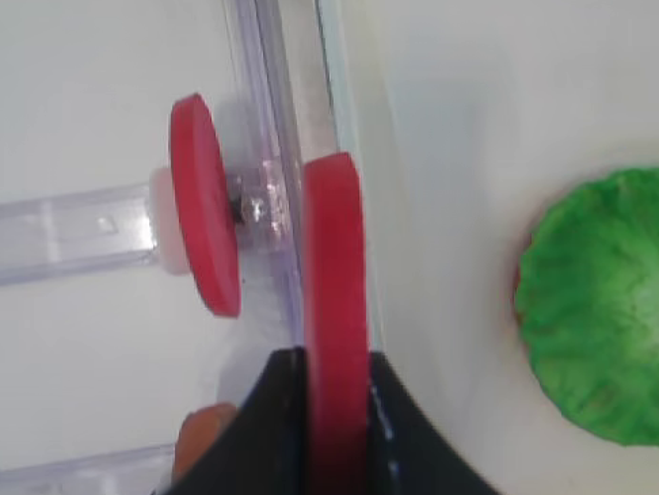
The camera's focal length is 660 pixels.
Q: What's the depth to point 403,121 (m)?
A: Somewhere near 0.28 metres.
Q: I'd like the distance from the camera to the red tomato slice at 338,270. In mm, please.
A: The camera is 89 millimetres from the red tomato slice at 338,270.
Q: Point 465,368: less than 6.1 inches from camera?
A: No.
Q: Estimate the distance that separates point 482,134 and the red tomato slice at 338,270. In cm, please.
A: That's roughly 20 centimetres.
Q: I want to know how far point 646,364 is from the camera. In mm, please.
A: Approximately 271 millimetres.
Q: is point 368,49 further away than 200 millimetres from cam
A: Yes.
